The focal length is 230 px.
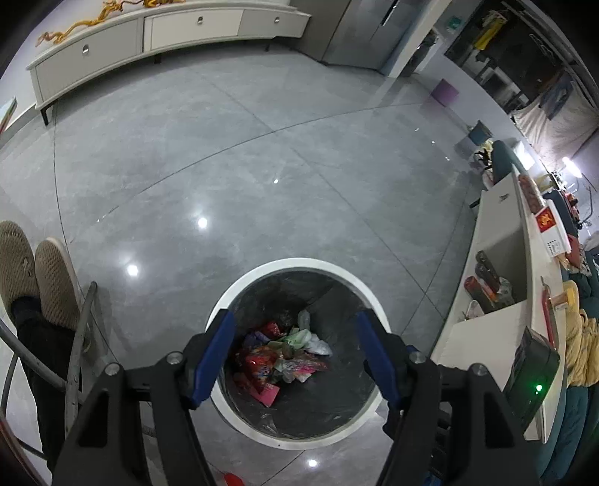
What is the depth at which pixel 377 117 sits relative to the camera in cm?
111.7

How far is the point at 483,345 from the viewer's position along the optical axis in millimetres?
339

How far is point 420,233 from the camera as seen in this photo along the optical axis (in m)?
0.80

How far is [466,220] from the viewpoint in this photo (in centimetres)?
100.7

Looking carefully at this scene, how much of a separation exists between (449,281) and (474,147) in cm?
230.7

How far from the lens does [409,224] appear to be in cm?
79.4

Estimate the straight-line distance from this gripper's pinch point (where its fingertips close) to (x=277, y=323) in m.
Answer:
0.31

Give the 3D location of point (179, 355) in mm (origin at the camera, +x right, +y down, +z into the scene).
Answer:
(-45, 40, 74)

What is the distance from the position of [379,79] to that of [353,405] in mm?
2366

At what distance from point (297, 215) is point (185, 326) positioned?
0.41 metres

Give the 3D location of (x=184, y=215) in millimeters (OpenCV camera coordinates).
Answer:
(-287, -93, 539)

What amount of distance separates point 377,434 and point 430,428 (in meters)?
0.63

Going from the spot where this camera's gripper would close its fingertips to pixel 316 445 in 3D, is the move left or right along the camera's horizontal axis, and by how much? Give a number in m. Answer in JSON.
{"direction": "right", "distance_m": 0.024}

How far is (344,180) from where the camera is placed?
2.527 feet

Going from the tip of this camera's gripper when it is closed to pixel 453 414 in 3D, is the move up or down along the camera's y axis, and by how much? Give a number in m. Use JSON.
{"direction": "down", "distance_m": 0.029}

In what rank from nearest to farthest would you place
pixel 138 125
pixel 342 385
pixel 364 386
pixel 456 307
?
pixel 364 386
pixel 342 385
pixel 456 307
pixel 138 125

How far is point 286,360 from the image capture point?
354mm

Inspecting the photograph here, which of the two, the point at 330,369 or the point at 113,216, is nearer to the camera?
the point at 330,369

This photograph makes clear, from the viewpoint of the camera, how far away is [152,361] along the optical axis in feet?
1.26

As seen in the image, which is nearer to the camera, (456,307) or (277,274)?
(277,274)

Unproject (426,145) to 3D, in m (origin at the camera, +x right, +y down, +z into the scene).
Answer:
(0.844, -0.689, 1.206)

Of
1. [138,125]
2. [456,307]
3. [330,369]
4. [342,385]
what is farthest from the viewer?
[138,125]

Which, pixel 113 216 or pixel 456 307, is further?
pixel 456 307

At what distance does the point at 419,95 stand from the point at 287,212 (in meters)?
2.54

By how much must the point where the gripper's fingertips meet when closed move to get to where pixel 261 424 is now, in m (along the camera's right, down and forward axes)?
(-0.041, 0.165, 0.078)

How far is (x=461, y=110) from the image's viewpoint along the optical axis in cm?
223.8

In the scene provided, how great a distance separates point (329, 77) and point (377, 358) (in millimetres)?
1655
